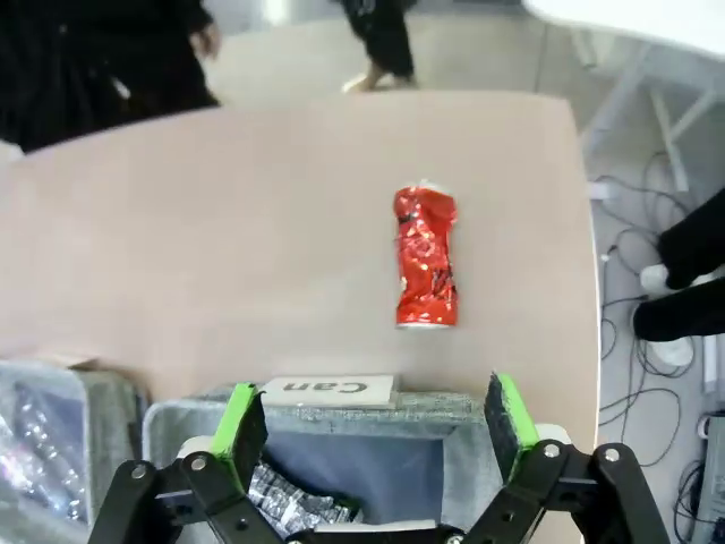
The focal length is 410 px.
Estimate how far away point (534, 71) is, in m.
1.30
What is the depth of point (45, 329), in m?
0.42
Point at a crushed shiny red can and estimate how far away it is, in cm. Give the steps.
Pixel: (425, 273)
Opposite edges: (425, 186), (426, 324)
Size in the image = sqrt((426 - 425)^2 + (324 - 186)^2) = 138 px
Real size: about 11.5 cm
Depth = focal length * real size / size in the image = 410 * 11.5 / 138 = 34.2 cm
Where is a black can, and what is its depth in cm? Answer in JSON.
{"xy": [297, 500], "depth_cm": 30.6}
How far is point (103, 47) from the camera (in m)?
0.52
